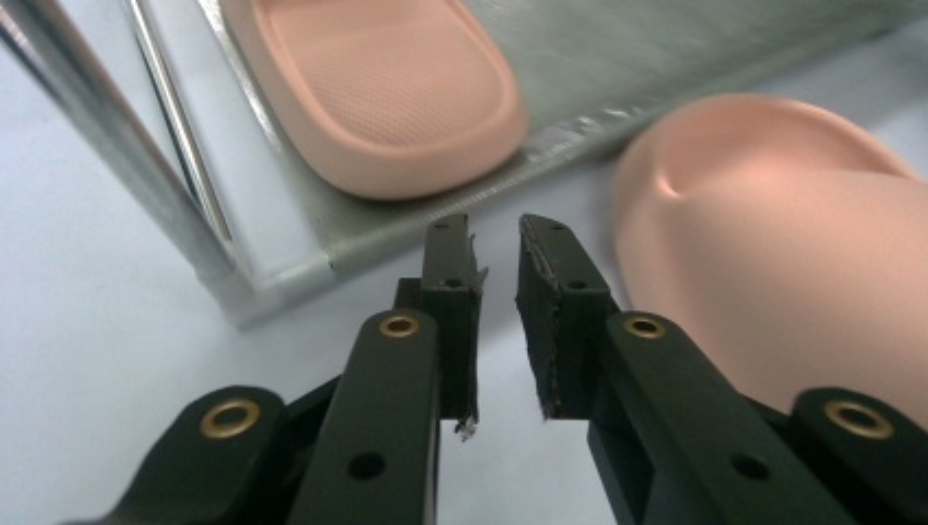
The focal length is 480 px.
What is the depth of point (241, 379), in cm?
14.7
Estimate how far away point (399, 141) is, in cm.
15.6
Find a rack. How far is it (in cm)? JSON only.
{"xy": [121, 165], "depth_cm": 9.2}
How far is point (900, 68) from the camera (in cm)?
23.5
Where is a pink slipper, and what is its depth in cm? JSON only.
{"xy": [384, 92], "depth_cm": 16.3}
